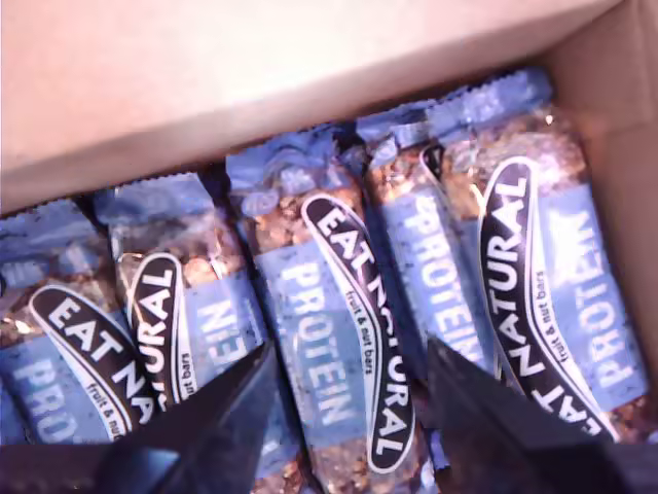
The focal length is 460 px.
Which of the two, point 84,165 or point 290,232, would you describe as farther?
point 290,232

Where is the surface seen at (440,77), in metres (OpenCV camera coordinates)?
(0.030, -0.049, 0.132)

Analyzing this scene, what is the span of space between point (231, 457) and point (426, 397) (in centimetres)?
8.7

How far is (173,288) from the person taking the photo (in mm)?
147

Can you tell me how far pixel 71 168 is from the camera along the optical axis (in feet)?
0.346

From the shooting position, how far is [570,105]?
13.6 cm

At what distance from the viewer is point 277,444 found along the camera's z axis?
0.502 ft

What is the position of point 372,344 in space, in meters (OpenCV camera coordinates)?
(0.012, 0.030, 0.153)

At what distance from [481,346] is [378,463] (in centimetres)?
5.1

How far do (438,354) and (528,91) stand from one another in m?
0.081

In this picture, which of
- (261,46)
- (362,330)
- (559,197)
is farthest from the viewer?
(362,330)

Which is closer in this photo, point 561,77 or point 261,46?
point 261,46

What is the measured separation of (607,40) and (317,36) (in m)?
0.076

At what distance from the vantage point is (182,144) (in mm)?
118

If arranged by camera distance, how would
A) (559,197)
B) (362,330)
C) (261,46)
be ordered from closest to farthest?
(261,46) → (559,197) → (362,330)

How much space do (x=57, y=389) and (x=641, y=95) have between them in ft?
0.587

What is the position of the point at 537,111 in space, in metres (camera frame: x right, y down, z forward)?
(0.057, -0.040, 0.134)

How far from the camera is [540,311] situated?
0.135 m

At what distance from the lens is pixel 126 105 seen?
3.55 inches

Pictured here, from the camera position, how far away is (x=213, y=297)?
0.148 metres

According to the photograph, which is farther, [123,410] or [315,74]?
[123,410]

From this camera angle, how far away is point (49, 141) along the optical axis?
0.090 meters
